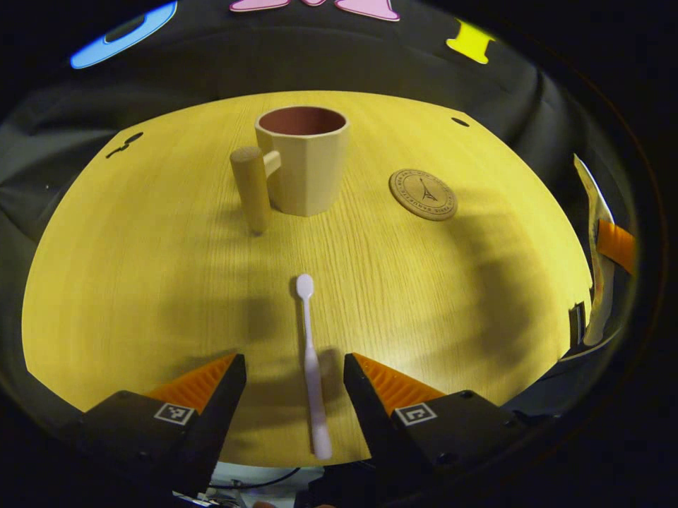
Q: Which one is closer up, the round coaster near (422, 194) or the beige cup near (307, 162)?
A: The beige cup.
Q: Give me the range from the camera to the pale toothbrush near (310, 367). Use cm.
A: 15.0 centimeters.
Q: Tell me the distance from the viewpoint to the wooden table near (140, 282). Use cm.
A: 15.9 centimeters.
Q: From where this photo was taken, how far away is the spot at (314, 146)? Use cm.
A: 15.2 centimeters.
